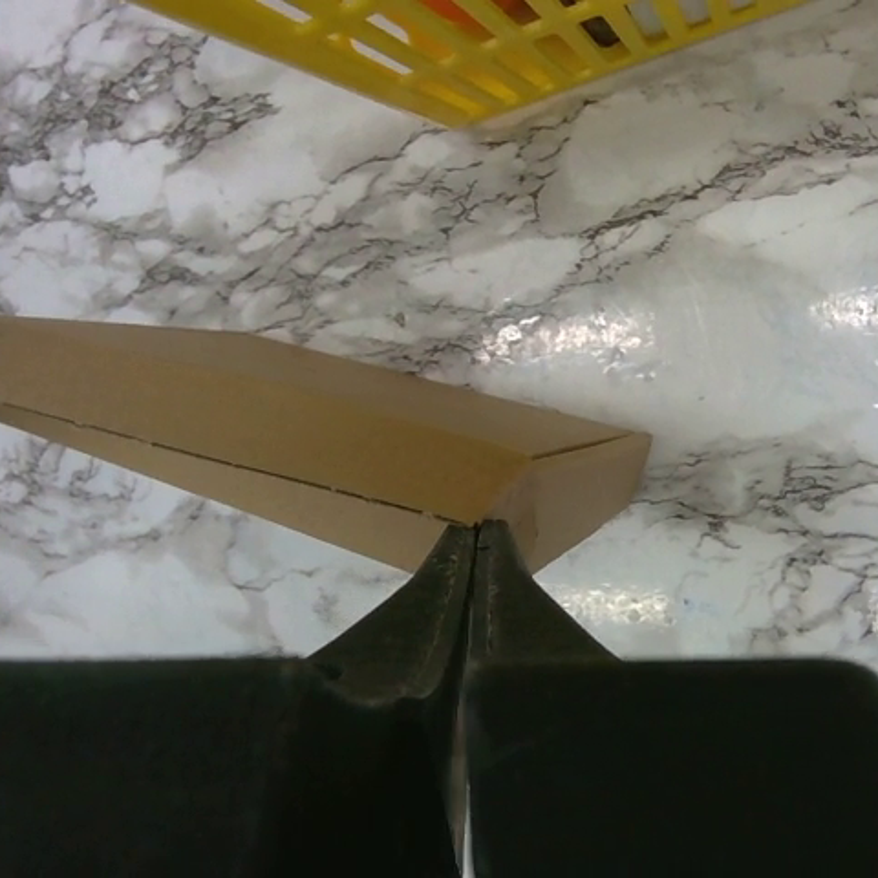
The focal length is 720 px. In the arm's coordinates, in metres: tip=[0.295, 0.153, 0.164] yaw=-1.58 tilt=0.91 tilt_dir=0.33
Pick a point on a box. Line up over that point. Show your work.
Box: pixel (359, 456)
Where the gripper would land: (563, 506)
Gap right in the picture ≈ -0.037 m
Gap up in the picture ≈ 0.016 m
Picture right, in the arm's axes = (cos(yaw), sin(yaw)) = (cos(-1.58), sin(-1.58)) = (-0.009, -1.000)
Picture up, in the arm's axes = (-sin(yaw), cos(yaw)) = (1.000, -0.009)
Move = gap right · picture right + gap up · picture up = -0.037 · (-0.009, -1.000) + 0.016 · (1.000, -0.009) = (0.016, 0.037) m
New position = tip + move = (0.295, 0.153) + (0.016, 0.037) = (0.311, 0.190) m
Distance to move = √(0.016² + 0.037²) = 0.040 m
Lined up before the move (within 0.02 m)? 0.040 ≥ 0.02, so no
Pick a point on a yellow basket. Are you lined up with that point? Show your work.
Yellow basket: pixel (463, 63)
Where the gripper would land: (563, 506)
Gap right in the picture ≈ -0.038 m
Gap up in the picture ≈ 0.138 m
Picture right, in the arm's axes = (cos(yaw), sin(yaw)) = (cos(-1.58), sin(-1.58)) = (-0.009, -1.000)
Picture up, in the arm's axes = (-sin(yaw), cos(yaw)) = (1.000, -0.009)
Move = gap right · picture right + gap up · picture up = -0.038 · (-0.009, -1.000) + 0.138 · (1.000, -0.009) = (0.138, 0.037) m
New position = tip + move = (0.295, 0.153) + (0.138, 0.037) = (0.433, 0.190) m
Distance to move = √(0.138² + 0.037²) = 0.143 m
Lined up (within 0.02 m)? 0.143 ≥ 0.02, so no
